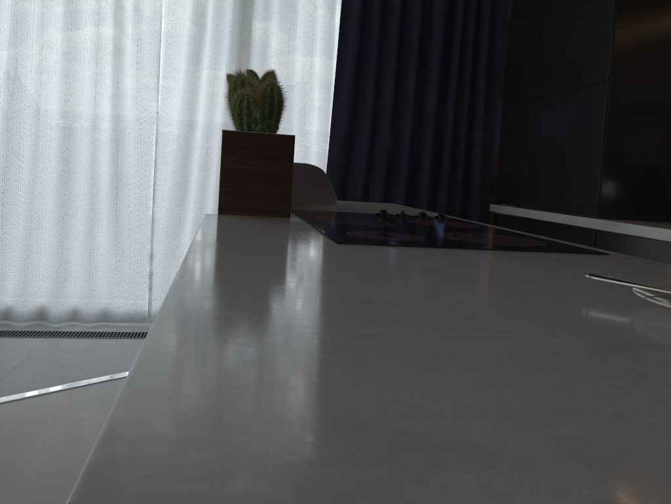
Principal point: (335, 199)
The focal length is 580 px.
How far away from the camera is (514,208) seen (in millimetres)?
3007

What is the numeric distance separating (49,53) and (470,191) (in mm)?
2382

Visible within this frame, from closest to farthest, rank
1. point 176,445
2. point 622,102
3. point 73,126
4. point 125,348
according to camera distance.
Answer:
point 176,445 → point 622,102 → point 125,348 → point 73,126

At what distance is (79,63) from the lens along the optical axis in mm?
2970

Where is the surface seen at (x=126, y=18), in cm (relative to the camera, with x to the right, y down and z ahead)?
(-109, -94, 300)

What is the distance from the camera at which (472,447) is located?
0.25m

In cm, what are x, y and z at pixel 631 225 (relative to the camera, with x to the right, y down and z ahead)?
(109, 9, 214)

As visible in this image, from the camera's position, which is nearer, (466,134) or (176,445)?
(176,445)

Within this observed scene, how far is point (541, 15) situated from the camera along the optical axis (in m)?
2.91

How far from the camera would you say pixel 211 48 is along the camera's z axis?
10.1 feet

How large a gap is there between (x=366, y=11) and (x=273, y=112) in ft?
6.11

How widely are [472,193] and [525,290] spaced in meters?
2.76

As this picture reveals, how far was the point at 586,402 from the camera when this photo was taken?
316 mm

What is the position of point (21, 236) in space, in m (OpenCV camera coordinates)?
(-1.61, 0.19, 2.97)

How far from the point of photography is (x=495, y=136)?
3359mm

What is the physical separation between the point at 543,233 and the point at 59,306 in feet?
8.08

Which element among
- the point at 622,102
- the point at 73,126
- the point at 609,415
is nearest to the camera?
the point at 609,415

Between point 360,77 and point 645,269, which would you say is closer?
point 645,269

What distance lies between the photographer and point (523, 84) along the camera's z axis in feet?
9.98

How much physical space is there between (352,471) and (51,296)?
3.16 m

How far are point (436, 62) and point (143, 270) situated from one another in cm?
195

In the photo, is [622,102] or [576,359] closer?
[576,359]

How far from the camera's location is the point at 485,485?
0.22 metres
